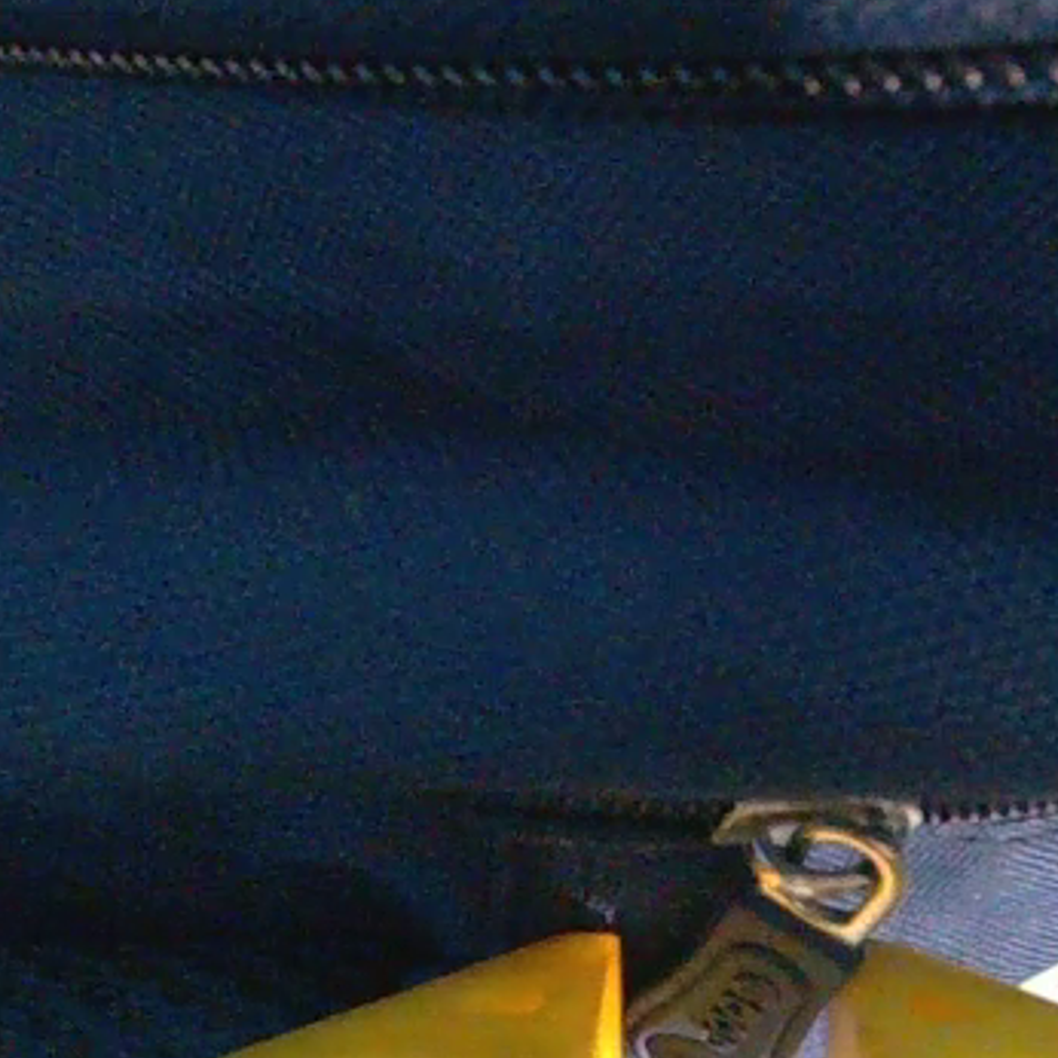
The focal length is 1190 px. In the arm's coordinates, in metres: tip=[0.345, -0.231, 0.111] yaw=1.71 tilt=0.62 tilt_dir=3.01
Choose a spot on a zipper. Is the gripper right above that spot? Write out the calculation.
Zipper: at (723, 1025)
Spot straight below the gripper: (722, 1004)
Offset right in the image ≈ -0.001 m
Offset up in the image ≈ -0.001 m
Image right, in the arm's axes = (cos(yaw), sin(yaw)) = (cos(1.71), sin(1.71)) = (-0.139, 0.990)
Image up, in the arm's axes = (-sin(yaw), cos(yaw)) = (-0.990, -0.139)
Move = offset right × image right + offset up × image up = -0.001 × (-0.139, 0.990) + (-0.001) × (-0.990, -0.139) = (0.001, -0.001) m
Target = tip + move = (0.345, -0.231) + (0.001, -0.001) = (0.346, -0.232) m
Distance to move = √(0.001² + (-0.001)²) = 0.001 m
Lined up (within 0.02 m)? 0.001 < 0.02, so yes
